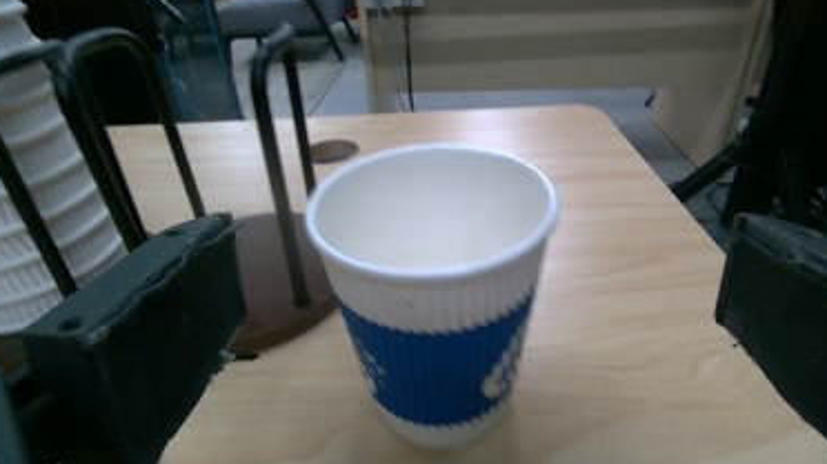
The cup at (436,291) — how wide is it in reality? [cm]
6.4 cm.
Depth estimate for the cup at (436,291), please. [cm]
12.7 cm.
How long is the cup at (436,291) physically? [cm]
10.1 cm.
